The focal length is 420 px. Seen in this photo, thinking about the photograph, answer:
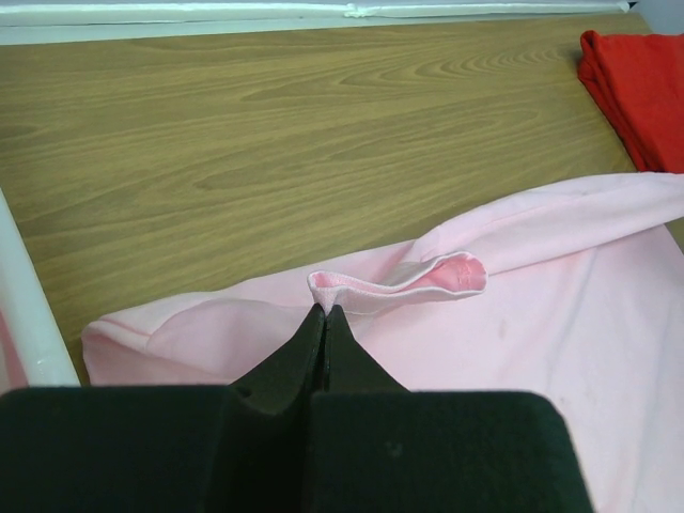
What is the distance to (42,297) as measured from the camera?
16.0cm

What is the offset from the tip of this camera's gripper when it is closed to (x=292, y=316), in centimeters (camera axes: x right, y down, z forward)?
(-3.0, 1.9, 13.8)

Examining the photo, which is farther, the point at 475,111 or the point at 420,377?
the point at 475,111

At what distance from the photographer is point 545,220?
1.221 feet

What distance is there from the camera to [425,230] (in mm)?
364

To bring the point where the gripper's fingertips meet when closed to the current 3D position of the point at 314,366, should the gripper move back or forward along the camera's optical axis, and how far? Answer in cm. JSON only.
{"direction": "back", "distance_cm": 5.5}

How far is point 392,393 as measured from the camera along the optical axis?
34mm

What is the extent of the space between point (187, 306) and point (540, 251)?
29.8 centimetres

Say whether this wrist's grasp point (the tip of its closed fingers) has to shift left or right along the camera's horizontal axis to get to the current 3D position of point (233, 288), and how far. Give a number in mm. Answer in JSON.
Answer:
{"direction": "left", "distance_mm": 70}

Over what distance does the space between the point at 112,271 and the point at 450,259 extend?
8.27 inches

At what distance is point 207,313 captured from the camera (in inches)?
10.55

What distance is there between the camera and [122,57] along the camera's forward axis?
323 millimetres

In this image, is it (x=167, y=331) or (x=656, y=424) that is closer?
(x=167, y=331)

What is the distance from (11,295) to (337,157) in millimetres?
257

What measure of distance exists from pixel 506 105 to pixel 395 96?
141 millimetres

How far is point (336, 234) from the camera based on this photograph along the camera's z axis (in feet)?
1.089

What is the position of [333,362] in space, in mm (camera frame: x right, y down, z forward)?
(-2, 22, 92)

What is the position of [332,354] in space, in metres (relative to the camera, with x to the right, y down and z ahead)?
(-0.003, 0.022, 0.098)

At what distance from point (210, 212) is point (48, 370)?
16.9 cm

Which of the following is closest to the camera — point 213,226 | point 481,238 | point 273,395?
point 273,395

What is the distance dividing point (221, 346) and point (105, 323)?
7.1cm

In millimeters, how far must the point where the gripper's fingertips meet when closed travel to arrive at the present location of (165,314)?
155

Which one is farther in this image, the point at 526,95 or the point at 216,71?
the point at 526,95

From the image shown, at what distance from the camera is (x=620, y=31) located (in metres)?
0.619

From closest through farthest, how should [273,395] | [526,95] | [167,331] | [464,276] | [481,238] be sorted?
[273,395], [464,276], [167,331], [481,238], [526,95]

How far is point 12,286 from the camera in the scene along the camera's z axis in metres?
0.156

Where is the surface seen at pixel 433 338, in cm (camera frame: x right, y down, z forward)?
(6.9, 5.9, 32.5)
